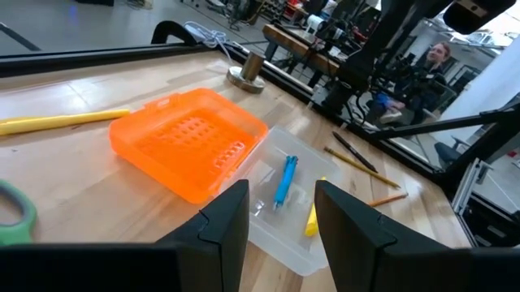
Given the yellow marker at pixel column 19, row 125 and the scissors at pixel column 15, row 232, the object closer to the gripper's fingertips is the scissors.
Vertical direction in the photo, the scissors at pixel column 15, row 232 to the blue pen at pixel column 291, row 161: up.
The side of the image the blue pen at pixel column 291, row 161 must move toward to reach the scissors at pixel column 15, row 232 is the left.
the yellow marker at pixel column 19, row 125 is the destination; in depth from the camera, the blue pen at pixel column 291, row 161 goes closer
